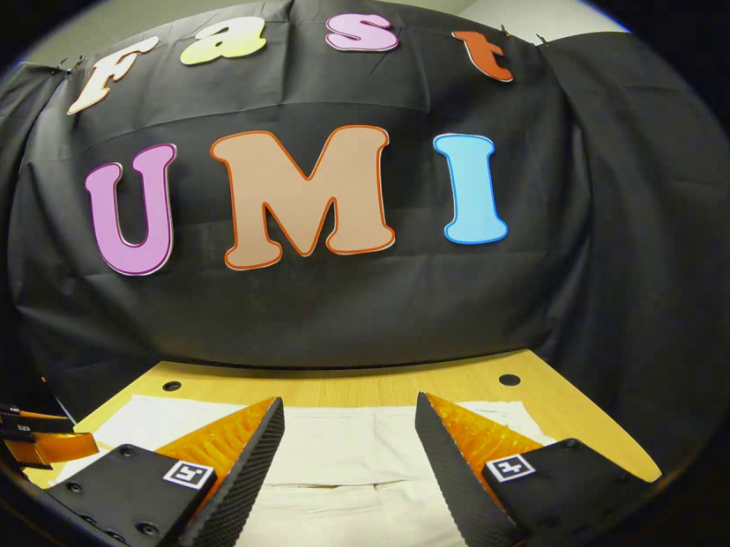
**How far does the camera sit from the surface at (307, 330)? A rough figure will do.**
Roughly 49 cm from the viewpoint.

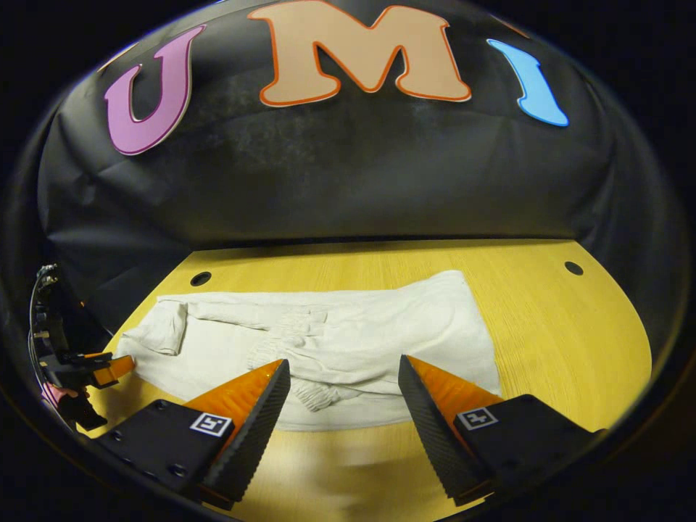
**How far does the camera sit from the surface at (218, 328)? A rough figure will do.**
Roughly 36 cm from the viewpoint.

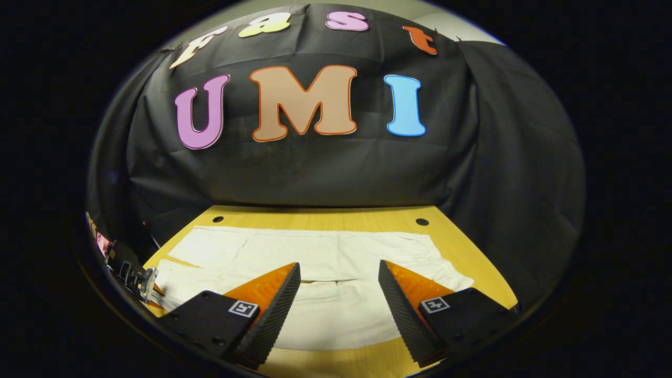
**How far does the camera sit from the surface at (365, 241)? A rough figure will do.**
Roughly 43 cm from the viewpoint.

